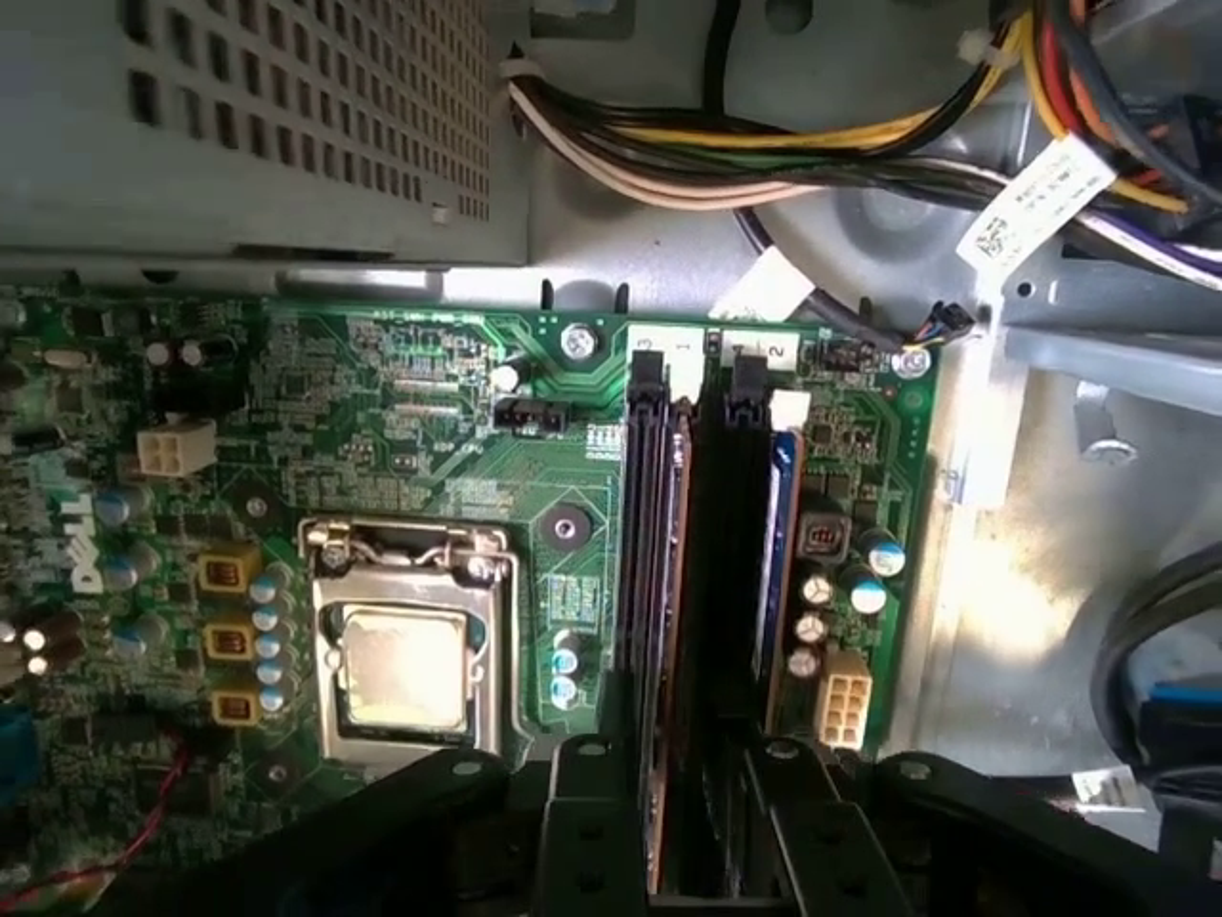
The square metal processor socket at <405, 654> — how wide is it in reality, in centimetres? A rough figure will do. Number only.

3

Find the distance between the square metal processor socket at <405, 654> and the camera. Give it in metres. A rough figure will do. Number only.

0.18

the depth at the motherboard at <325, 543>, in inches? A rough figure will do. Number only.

7

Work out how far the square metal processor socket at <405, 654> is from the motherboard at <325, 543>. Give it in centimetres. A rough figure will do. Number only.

3

